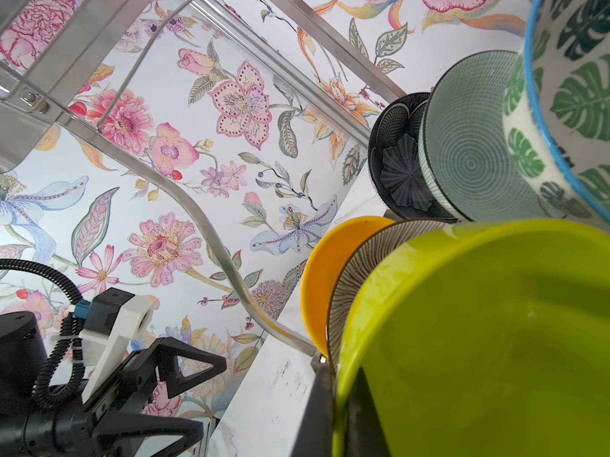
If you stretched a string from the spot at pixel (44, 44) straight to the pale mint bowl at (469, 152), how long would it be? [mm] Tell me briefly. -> I'd say 783 millimeters.
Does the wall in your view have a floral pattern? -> Yes, it does
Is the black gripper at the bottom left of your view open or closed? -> Open
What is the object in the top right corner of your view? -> A bowl with a leaf pattern
